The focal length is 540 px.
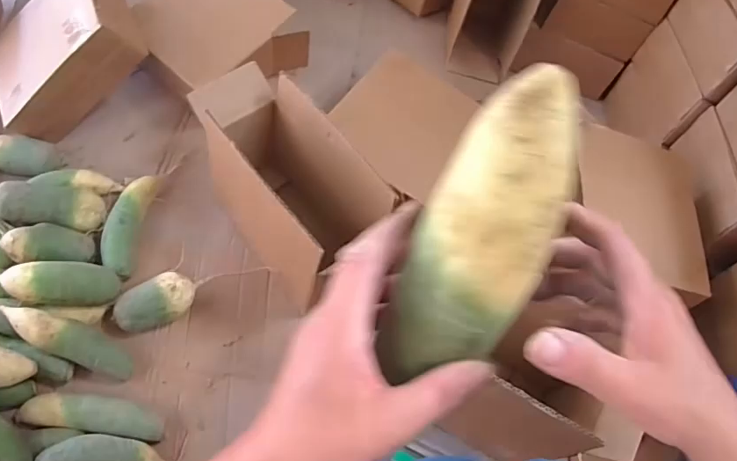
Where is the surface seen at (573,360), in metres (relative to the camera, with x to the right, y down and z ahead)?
(0.089, 0.055, 0.218)

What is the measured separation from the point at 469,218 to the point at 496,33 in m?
1.140

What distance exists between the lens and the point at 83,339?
650 millimetres

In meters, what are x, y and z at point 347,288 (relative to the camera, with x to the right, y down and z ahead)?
(-0.010, 0.026, 0.245)

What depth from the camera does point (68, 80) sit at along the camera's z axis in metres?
0.772

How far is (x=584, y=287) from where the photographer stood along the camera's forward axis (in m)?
0.292

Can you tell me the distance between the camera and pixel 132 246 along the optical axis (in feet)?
2.560

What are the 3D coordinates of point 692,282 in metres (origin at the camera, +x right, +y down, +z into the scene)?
(0.486, 0.071, 0.704)

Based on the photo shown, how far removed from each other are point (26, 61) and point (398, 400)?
0.877m

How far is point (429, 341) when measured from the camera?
250 mm

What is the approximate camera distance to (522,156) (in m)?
0.217

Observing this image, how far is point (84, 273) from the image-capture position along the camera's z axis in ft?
2.273

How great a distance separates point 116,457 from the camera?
0.600 m

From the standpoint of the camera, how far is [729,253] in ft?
2.587
